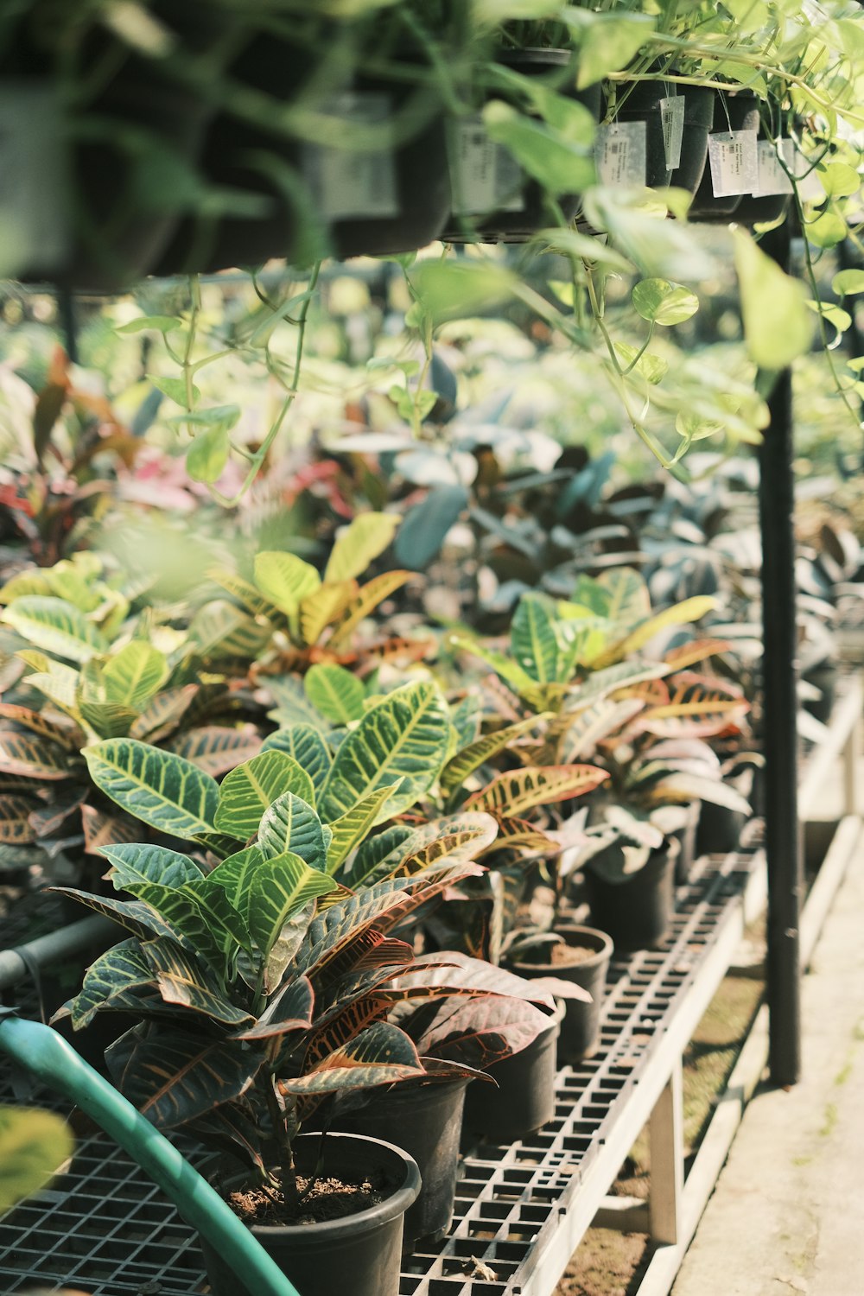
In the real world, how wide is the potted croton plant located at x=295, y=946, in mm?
It's about 419 millimeters across.
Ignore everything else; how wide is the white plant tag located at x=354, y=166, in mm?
The white plant tag located at x=354, y=166: about 59 millimeters.
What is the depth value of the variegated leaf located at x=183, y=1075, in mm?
The camera is 1767 millimeters from the variegated leaf located at x=183, y=1075.
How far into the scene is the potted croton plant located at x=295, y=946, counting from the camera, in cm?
Approximately 183.8 centimeters.
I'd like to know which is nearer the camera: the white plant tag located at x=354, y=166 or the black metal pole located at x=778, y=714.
The white plant tag sits closer.
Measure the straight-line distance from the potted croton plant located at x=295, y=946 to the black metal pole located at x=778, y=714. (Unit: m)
1.306 meters or so.
